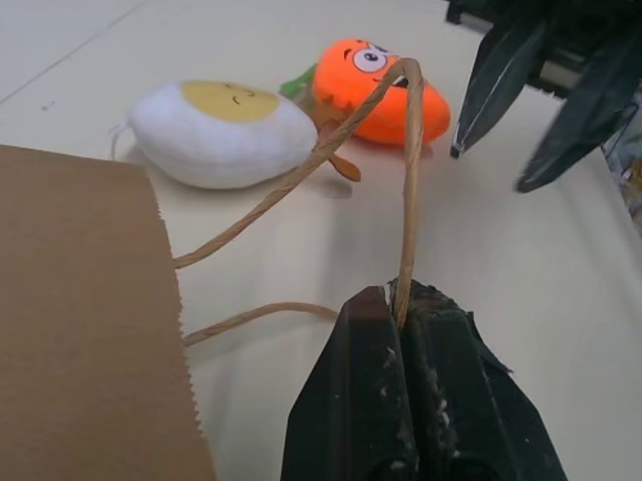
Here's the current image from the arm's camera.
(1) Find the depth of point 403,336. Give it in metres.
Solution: ~0.08 m
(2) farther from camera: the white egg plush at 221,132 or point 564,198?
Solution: Point 564,198
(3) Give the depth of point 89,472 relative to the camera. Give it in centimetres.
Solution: ~9 cm
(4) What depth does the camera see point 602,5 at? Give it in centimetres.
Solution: ~16 cm
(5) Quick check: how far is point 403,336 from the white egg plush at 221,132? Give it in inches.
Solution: ~7 in
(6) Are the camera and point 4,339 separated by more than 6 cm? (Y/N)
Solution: Y
